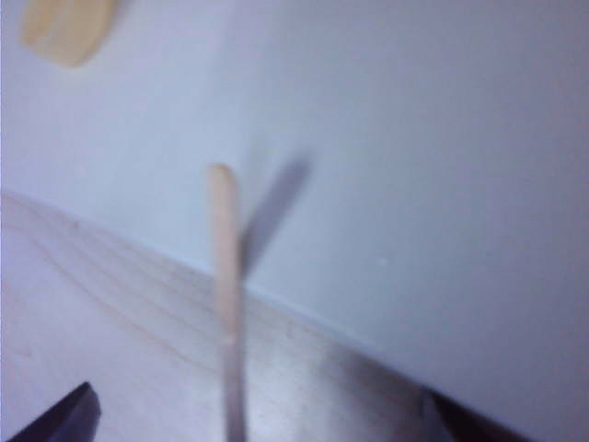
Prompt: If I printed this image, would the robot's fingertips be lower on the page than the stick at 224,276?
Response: yes

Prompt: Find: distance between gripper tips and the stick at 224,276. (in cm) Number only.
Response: 3.3

